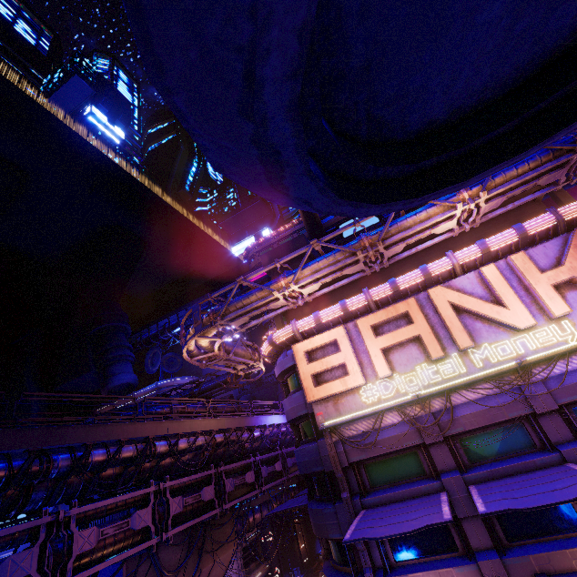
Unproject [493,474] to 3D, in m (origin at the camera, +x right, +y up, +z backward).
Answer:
(9.19, -8.33, -13.06)

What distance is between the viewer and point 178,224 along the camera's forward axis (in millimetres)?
77101

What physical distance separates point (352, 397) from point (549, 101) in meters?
15.8

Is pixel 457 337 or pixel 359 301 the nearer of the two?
pixel 457 337

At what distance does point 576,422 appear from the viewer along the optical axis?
42.3 feet

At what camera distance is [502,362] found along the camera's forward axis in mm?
13436

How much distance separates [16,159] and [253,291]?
56644mm

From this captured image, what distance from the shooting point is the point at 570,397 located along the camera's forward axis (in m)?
12.9

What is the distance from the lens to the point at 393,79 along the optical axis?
1.25 meters

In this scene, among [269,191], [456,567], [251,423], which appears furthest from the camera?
[251,423]

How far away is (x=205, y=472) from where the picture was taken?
18.7 meters

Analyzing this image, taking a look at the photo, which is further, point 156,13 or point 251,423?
point 251,423

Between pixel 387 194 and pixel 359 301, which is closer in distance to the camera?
pixel 387 194

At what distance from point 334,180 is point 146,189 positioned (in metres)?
80.8

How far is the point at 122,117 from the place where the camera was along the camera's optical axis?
79258 mm

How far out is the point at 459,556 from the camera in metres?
13.0

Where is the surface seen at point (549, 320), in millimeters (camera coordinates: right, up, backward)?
(11858, -1459, -13255)

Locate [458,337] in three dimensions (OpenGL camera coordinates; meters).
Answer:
(8.13, -2.32, -13.97)

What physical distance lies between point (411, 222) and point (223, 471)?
20.1m

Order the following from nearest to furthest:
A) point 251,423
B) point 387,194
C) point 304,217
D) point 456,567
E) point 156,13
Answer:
1. point 156,13
2. point 387,194
3. point 456,567
4. point 251,423
5. point 304,217

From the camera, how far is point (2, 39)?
70.7 metres

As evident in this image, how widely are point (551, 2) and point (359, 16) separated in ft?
2.94

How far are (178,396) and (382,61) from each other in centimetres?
3724
